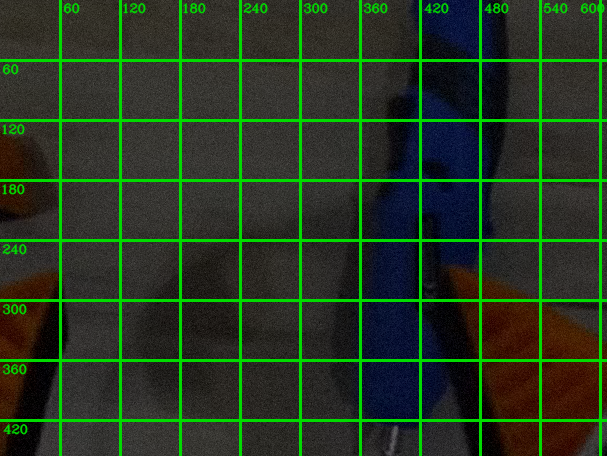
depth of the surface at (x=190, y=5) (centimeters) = 39.2
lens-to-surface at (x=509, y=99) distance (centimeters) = 40.3
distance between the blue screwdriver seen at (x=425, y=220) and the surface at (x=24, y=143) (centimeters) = 19.9
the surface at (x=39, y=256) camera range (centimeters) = 37.8
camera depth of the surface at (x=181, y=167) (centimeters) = 38.7
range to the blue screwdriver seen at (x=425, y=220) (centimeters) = 35.3
